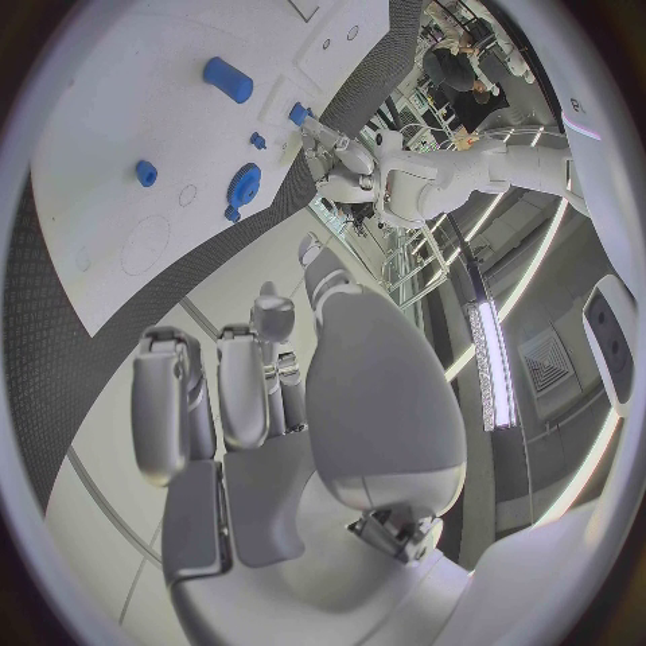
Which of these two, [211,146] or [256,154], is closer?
[211,146]

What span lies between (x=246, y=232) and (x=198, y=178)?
10.59 inches

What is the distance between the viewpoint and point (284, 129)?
21.7cm

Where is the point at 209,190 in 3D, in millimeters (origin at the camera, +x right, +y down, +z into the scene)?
(-135, -134, 182)

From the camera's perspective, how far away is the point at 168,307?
276 mm

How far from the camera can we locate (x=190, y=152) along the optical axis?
0.118 meters

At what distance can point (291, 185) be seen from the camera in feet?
1.410

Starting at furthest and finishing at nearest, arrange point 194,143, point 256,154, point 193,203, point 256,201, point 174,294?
1. point 256,201
2. point 174,294
3. point 256,154
4. point 193,203
5. point 194,143

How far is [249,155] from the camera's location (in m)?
0.201

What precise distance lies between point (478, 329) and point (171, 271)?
0.848 meters

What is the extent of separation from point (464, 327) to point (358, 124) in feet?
8.303

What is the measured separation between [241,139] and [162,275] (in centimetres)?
18.4

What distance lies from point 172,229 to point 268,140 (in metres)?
0.165

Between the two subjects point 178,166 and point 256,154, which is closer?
point 178,166

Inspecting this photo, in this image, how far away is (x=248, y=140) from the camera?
0.176m

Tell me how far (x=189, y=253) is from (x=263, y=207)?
0.209 meters

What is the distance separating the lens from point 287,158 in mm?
295

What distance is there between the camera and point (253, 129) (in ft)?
0.552

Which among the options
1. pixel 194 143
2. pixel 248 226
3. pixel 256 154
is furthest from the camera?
pixel 248 226

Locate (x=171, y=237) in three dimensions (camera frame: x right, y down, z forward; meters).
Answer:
(-0.180, -0.085, 0.173)

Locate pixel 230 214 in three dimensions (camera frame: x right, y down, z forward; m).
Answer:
(-0.136, -0.138, 0.250)

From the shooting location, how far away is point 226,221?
0.278 metres
